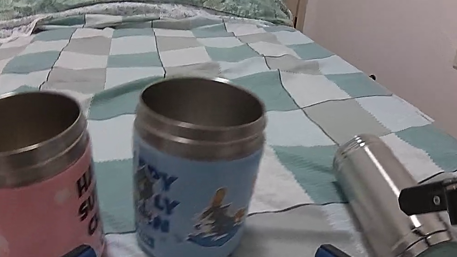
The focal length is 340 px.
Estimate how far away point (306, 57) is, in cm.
67.4
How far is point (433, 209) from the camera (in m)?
0.173
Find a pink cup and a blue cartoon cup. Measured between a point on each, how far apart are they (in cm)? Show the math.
Pink cup: pixel (15, 170), depth ~ 14.3 cm
Blue cartoon cup: pixel (198, 131), depth ~ 17.1 cm
Gap across the image ~ 8.8 cm
Depth gap = 17.1 - 14.3 = 2.8 cm
Total distance = sqrt(gap across the image**2 + depth gap**2) = sqrt(8.8**2 + 2.8**2) = 9.2 cm
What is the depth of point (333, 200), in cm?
30.2
